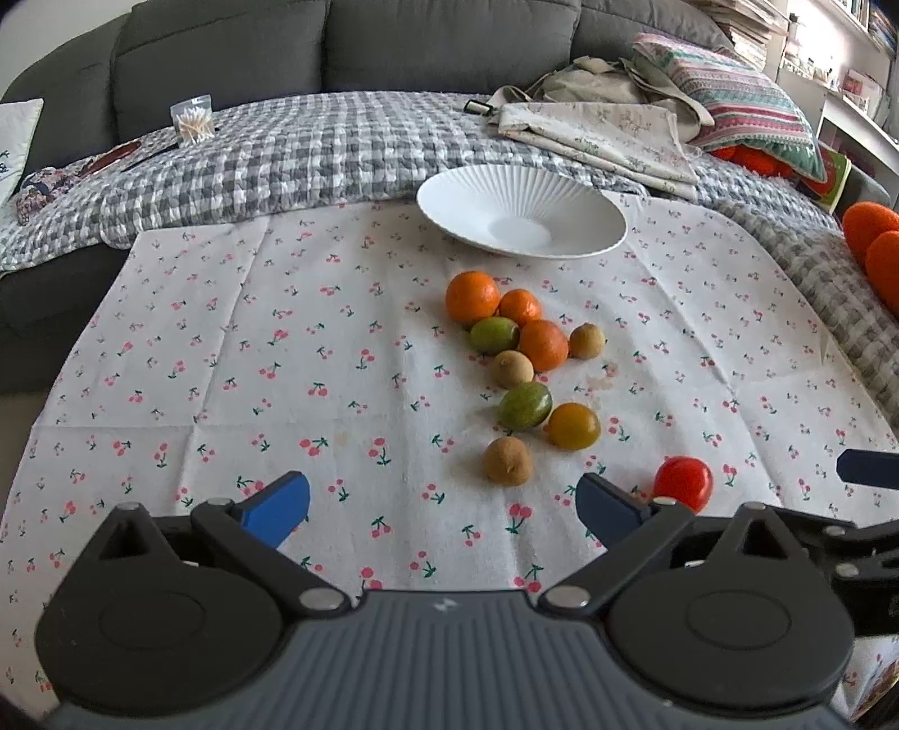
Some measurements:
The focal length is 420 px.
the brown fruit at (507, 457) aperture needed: 2.7 centimetres
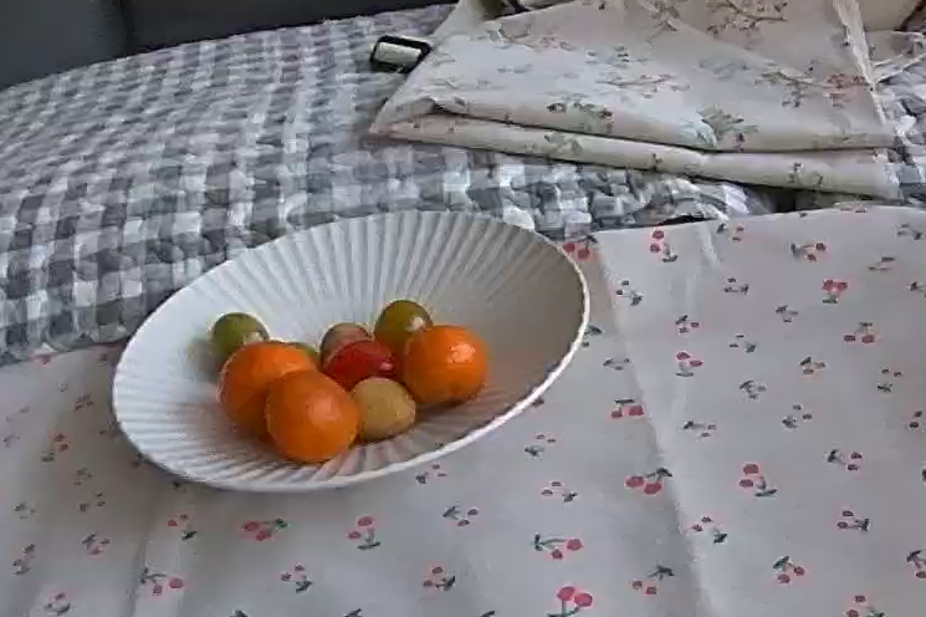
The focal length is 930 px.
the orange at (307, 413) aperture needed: 3.8 centimetres
